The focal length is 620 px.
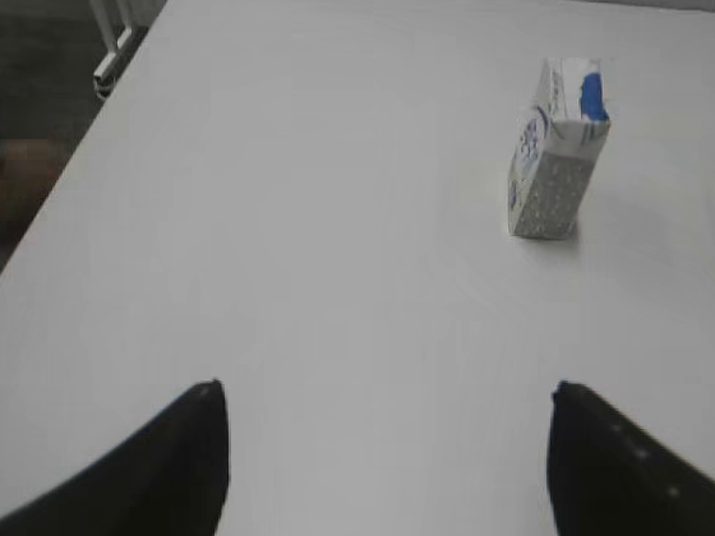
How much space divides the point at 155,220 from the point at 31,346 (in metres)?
0.116

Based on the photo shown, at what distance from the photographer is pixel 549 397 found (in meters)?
0.371

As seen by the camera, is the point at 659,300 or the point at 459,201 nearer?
the point at 659,300

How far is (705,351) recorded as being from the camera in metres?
0.391

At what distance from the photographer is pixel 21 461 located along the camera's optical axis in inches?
13.69

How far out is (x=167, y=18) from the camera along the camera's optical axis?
60.9cm

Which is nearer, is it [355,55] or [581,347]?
[581,347]

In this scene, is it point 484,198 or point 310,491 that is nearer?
point 310,491

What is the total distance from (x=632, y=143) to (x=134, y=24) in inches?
57.14

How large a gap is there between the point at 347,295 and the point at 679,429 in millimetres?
214

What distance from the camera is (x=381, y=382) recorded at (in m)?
0.377

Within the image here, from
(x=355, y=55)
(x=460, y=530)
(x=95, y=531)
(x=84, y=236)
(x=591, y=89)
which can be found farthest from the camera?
(x=355, y=55)

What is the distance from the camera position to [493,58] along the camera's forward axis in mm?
580

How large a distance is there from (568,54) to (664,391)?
1.137 feet

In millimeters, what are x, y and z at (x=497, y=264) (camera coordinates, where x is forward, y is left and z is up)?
(432, -97, 2)

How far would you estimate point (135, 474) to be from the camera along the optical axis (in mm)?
86

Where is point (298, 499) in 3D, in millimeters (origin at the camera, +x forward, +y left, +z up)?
(335, 31, -123)

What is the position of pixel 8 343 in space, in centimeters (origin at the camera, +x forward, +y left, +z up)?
(39.1, 21.2, -4.6)

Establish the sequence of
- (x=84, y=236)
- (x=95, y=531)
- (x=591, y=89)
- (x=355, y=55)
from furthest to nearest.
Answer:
(x=355, y=55), (x=84, y=236), (x=591, y=89), (x=95, y=531)

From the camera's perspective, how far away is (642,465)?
0.086m

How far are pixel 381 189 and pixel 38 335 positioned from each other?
0.249 metres

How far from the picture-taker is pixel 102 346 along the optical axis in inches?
15.39

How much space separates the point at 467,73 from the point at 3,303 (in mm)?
411
